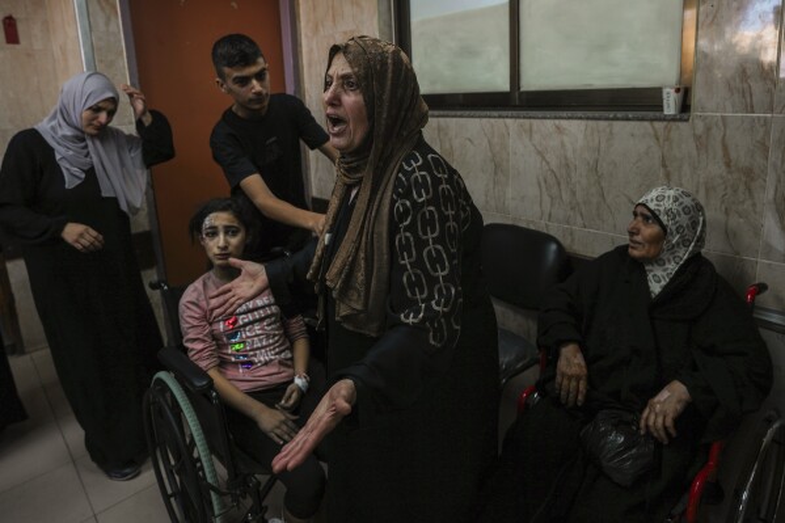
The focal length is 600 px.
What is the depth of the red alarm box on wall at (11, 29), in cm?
331.2
